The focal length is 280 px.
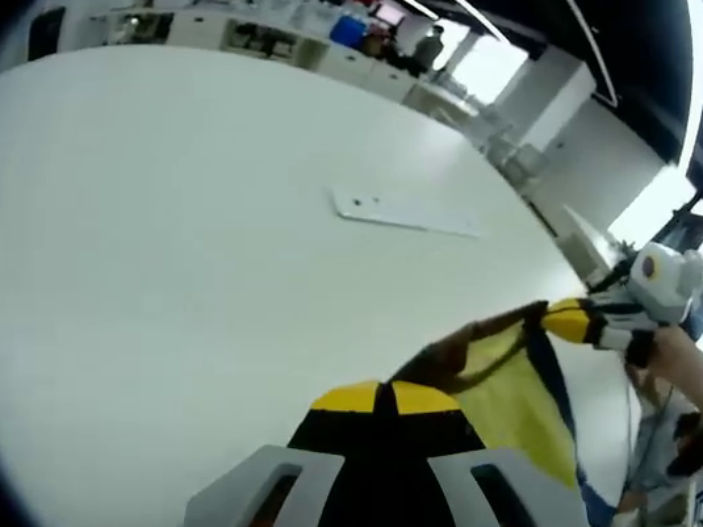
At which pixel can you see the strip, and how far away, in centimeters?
(406, 212), 35.7 centimeters

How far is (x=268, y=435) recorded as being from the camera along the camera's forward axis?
13.5 centimetres

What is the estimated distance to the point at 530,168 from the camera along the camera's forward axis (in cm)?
294.8

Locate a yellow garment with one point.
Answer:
[523,396]

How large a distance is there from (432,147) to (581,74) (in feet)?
13.777

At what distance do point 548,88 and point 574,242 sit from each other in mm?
2777

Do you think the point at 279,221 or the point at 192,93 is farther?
the point at 192,93

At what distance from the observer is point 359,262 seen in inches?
10.25

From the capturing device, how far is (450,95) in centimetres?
272.9

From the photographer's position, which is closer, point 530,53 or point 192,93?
point 192,93

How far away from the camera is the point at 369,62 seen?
66.92 inches

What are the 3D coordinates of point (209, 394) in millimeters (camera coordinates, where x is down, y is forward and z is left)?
(76, 135, 85)

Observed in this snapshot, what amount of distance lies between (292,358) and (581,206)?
485.4 cm

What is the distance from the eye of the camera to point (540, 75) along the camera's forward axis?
2715 millimetres

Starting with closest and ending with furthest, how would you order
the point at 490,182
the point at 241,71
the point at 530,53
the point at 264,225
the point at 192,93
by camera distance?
the point at 264,225 → the point at 192,93 → the point at 241,71 → the point at 490,182 → the point at 530,53

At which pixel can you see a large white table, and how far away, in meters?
(188, 245), 0.189 meters

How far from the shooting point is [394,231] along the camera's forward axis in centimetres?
31.8

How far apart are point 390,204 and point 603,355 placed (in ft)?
1.922

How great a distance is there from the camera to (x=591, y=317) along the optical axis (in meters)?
0.179

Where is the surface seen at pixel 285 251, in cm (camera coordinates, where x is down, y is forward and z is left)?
(-1.0, 23.0, 5.5)
